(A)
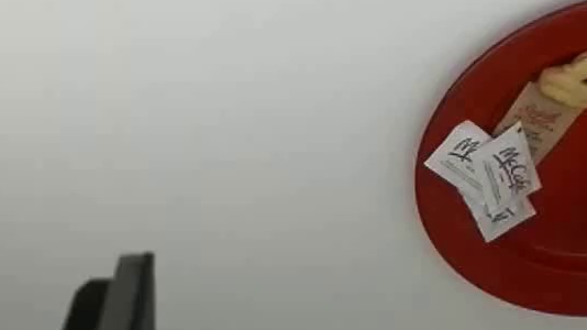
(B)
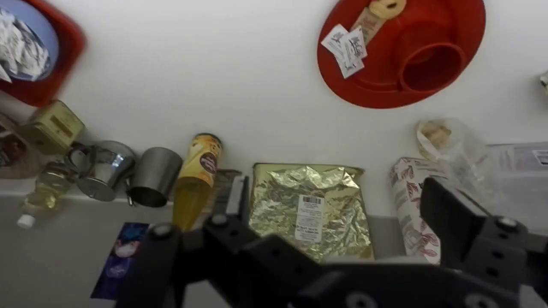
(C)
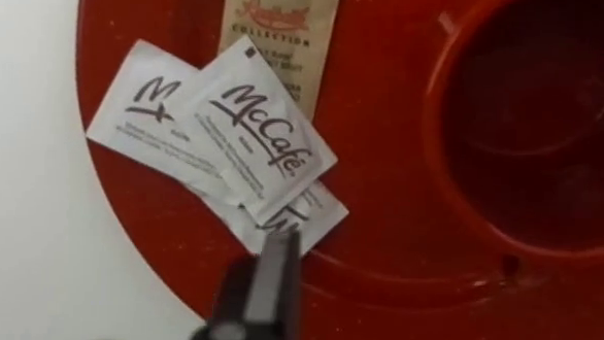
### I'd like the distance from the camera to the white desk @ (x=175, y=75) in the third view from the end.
22.5 inches

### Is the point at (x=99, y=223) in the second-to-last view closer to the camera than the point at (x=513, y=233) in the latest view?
no

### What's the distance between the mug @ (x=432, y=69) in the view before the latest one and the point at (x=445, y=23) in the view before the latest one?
2.9 inches

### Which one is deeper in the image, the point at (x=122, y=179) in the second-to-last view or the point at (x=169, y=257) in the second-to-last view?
the point at (x=122, y=179) in the second-to-last view

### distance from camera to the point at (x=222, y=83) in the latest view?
11.5 inches

